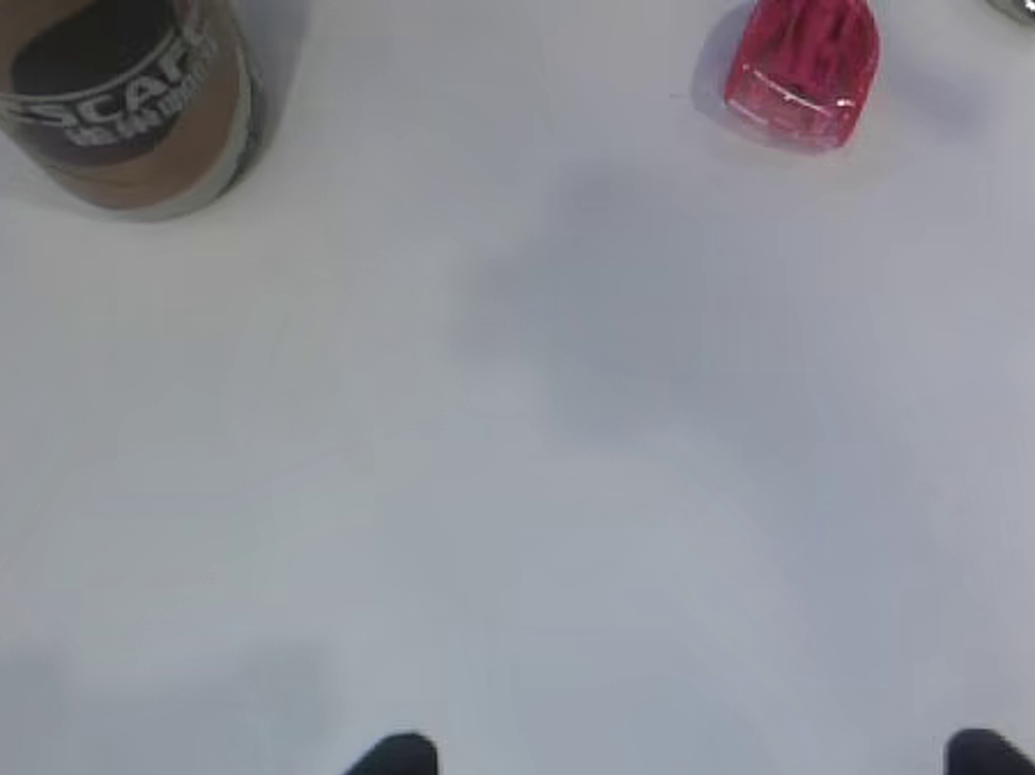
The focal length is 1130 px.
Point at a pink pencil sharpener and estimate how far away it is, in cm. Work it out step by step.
Location: (803, 67)
Edge pixels: (742, 44), (869, 86)
Apparent size = √((869 − 742)² + (86 − 44)²) = 134 px
Real size ≈ 3.5 cm
Depth = focal length × real size / apparent size = 1130 × 3.5 / 134 = 29.5 cm
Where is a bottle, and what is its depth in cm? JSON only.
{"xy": [129, 97], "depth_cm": 23.2}
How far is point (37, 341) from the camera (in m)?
0.283
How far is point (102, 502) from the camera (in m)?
0.281
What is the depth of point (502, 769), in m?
0.285
